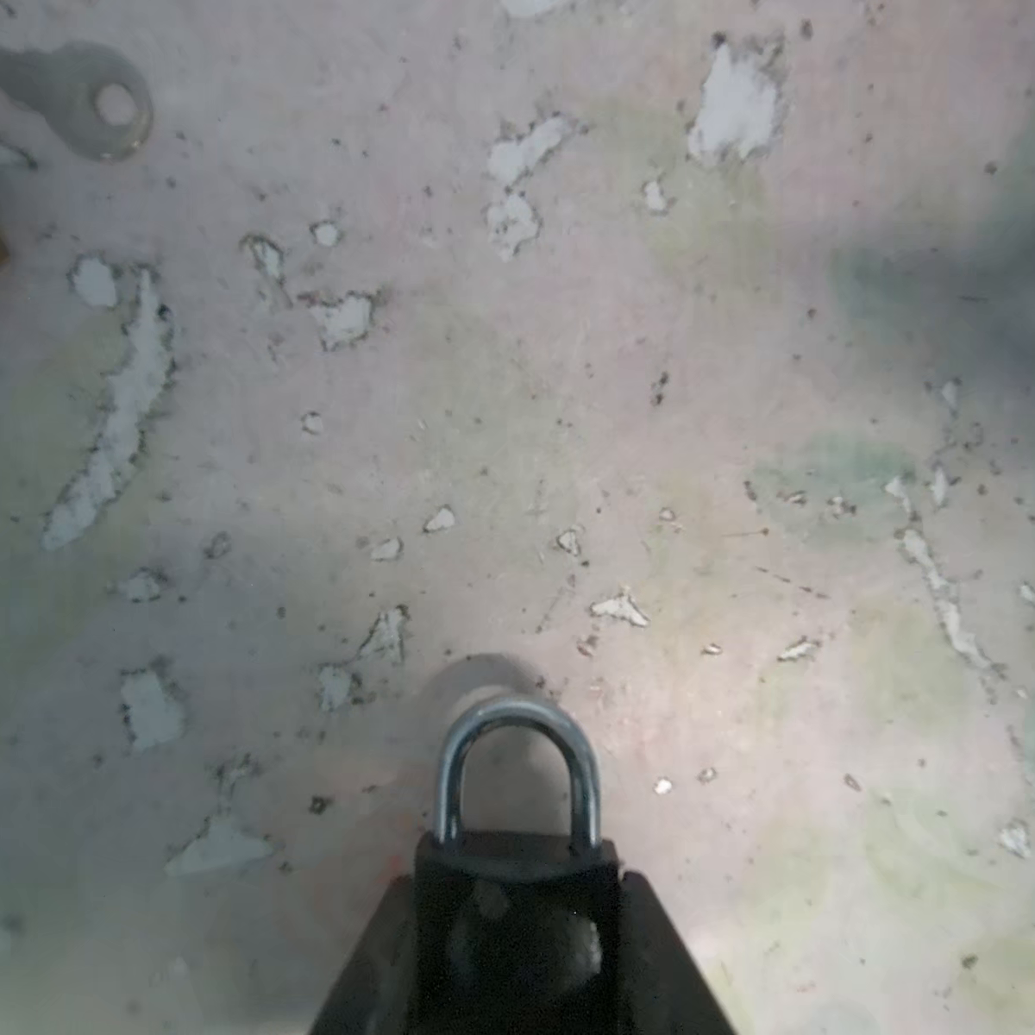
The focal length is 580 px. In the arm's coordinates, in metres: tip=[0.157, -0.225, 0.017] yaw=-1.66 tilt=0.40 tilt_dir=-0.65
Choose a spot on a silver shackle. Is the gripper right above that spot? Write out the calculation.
Silver shackle: pixel (514, 709)
Spot straight below the gripper: (506, 902)
Offset right in the image ≈ 0.002 m
Offset up in the image ≈ 0.028 m
Image right, in the arm's axes = (cos(yaw), sin(yaw)) = (cos(-1.66), sin(-1.66)) = (-0.089, -0.996)
Image up, in the arm's axes = (-sin(yaw), cos(yaw)) = (0.996, -0.089)
Move = offset right · image right + offset up · image up = 0.002 · (-0.089, -0.996) + 0.028 · (0.996, -0.089) = (0.028, -0.004) m
New position = tip + move = (0.157, -0.225) + (0.028, -0.004) = (0.185, -0.229) m
Length of the move = √(0.028² + (-0.004)²) = 0.028 m
Lined up (within 0.02 m)? 0.028 ≥ 0.02, so no
